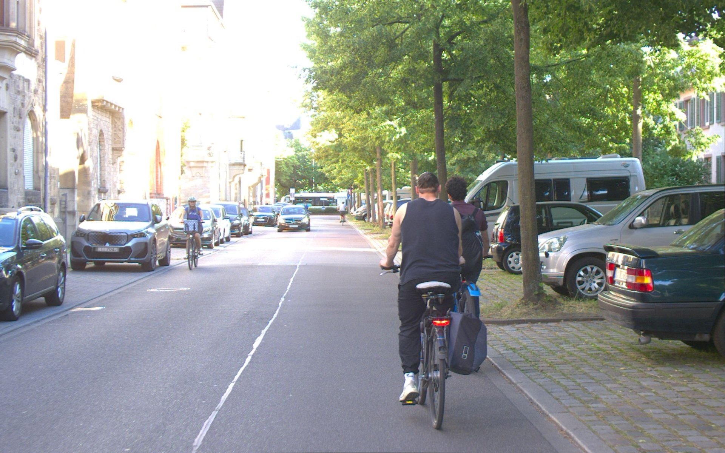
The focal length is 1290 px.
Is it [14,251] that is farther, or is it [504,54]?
[504,54]

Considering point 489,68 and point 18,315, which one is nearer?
point 18,315

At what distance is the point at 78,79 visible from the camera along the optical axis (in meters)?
42.9

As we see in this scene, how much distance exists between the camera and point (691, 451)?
8.02m

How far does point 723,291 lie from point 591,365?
1.47 m

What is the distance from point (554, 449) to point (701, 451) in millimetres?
908

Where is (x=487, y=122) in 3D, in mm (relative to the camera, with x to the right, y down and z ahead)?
(2771, -2155, 28165)

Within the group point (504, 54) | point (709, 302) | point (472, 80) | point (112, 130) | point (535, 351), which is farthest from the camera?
point (112, 130)

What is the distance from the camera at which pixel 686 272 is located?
1148cm

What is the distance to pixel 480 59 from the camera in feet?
94.4

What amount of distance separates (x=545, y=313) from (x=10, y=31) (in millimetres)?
17866

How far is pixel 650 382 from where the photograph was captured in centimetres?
1101

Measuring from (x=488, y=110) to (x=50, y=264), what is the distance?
13.2 m

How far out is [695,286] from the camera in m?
11.5

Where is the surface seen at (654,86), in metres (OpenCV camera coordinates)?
(8.61, -3.94, 37.89)

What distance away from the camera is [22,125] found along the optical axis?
105 feet

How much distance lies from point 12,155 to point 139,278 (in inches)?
297

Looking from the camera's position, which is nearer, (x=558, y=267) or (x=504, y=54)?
(x=558, y=267)

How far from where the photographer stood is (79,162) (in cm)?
4018

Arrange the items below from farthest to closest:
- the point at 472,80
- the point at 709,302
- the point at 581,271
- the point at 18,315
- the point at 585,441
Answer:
the point at 472,80 > the point at 581,271 > the point at 18,315 > the point at 709,302 > the point at 585,441

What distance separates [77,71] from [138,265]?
1420 cm

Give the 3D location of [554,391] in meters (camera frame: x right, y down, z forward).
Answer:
(1.60, 1.39, 10.64)

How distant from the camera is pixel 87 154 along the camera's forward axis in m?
40.2
